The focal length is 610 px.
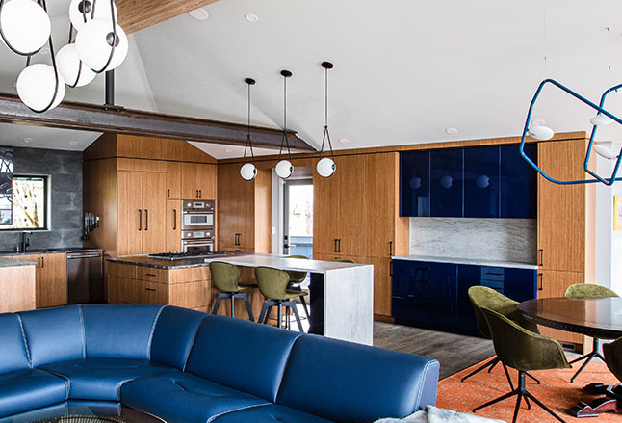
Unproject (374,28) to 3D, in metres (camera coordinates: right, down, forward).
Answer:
(0.52, -1.55, 5.32)

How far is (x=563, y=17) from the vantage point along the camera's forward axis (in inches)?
183

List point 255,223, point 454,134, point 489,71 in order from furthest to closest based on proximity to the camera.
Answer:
point 255,223
point 454,134
point 489,71

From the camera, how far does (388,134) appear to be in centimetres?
769

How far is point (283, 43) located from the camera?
19.3 feet

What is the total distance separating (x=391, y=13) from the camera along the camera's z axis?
506 cm

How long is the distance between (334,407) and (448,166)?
4893 mm

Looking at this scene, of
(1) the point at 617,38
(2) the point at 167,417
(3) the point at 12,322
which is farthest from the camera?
(1) the point at 617,38

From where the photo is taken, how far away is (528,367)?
4.22 meters

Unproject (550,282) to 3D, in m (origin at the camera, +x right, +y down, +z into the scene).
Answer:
(2.52, 0.76, 6.83)

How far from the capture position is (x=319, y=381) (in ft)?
11.1

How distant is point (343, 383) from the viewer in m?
3.30

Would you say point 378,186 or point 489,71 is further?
point 378,186

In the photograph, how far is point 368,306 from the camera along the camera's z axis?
252 inches

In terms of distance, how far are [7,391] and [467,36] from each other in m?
4.29

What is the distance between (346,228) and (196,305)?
2491mm

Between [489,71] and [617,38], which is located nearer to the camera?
[617,38]

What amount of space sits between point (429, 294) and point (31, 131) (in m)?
5.57

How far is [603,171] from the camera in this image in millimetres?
7301

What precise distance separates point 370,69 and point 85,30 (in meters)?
4.28

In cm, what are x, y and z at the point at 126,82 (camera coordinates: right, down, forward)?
(-221, -154, 717)

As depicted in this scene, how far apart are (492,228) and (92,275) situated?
5.53m

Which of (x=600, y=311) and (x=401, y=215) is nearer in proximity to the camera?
(x=600, y=311)
